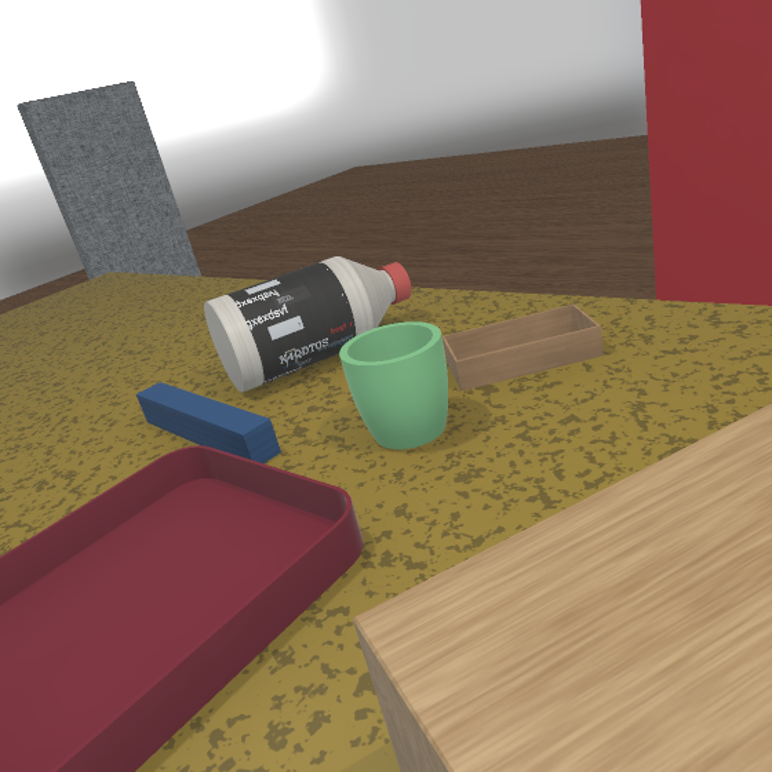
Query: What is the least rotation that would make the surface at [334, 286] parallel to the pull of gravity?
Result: 41 deg
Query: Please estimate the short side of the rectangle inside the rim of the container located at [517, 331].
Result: 4.2 cm
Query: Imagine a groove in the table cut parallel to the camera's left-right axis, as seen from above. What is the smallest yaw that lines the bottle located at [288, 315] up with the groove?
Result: 29 deg
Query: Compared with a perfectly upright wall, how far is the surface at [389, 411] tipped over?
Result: 7 deg
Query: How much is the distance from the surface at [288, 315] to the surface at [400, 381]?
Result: 14.9 cm
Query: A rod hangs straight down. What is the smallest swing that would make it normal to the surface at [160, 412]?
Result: 89 deg
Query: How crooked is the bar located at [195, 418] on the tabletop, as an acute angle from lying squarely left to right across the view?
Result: 44 deg
